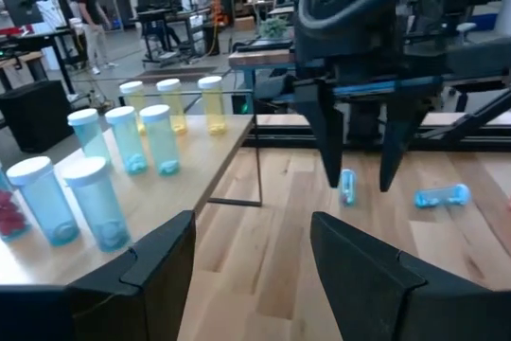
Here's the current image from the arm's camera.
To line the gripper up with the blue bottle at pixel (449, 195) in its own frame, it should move 11 inches right and 5 inches down.
